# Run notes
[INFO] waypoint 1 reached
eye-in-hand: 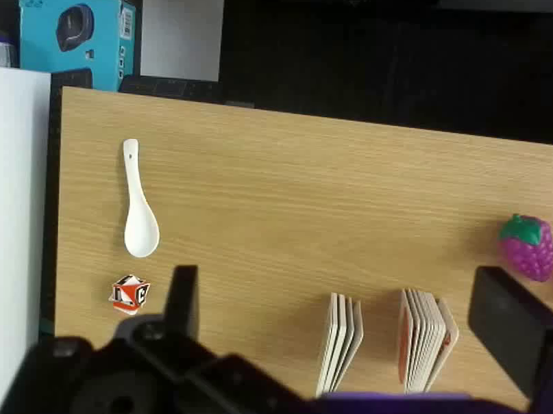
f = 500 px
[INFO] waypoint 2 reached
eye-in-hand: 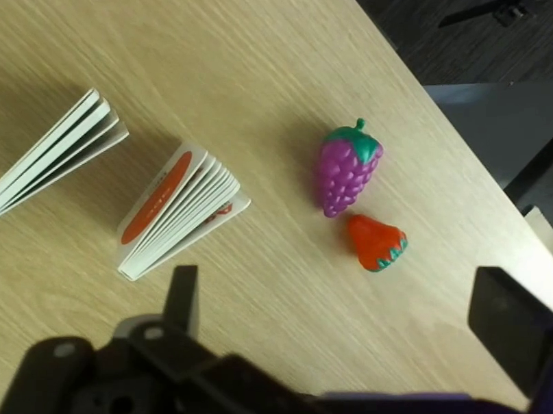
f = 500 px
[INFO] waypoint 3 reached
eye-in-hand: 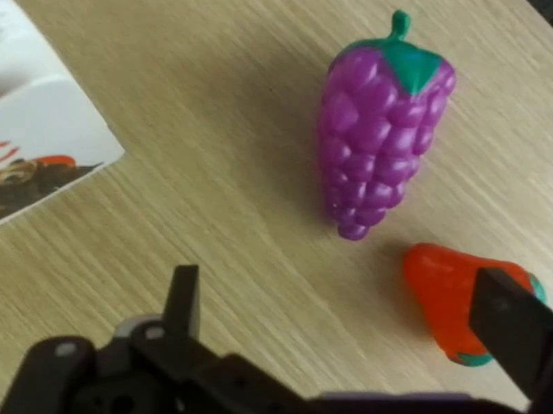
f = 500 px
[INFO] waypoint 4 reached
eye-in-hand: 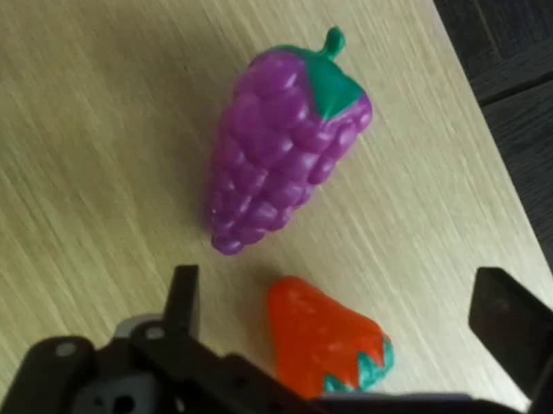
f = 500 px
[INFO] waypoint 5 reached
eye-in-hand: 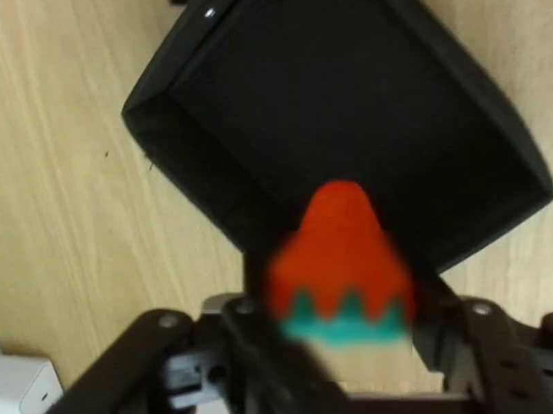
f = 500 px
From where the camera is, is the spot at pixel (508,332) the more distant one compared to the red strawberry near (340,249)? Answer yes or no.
No
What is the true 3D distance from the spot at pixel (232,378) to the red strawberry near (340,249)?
~5.0cm
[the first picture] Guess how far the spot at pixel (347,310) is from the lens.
~55.1cm
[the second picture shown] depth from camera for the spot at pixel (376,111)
~43.8cm
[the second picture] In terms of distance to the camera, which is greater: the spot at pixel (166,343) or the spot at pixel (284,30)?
The spot at pixel (284,30)
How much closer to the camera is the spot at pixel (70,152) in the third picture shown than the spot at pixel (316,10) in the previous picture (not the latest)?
4.6cm
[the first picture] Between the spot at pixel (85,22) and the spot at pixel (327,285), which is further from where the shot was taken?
The spot at pixel (85,22)
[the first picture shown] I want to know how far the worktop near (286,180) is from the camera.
~57.4cm
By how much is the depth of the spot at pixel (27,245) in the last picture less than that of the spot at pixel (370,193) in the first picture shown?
13.8cm
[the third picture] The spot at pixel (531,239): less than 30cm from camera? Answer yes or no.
Yes
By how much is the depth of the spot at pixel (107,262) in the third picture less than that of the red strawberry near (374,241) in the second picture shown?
23.0cm
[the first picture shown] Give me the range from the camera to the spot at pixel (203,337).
~62.7cm
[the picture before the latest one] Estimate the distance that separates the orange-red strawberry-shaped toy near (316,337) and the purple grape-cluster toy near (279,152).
~6.5cm
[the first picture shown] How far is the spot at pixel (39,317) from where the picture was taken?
~70.7cm
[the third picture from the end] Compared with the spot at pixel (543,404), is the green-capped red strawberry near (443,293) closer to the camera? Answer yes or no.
No
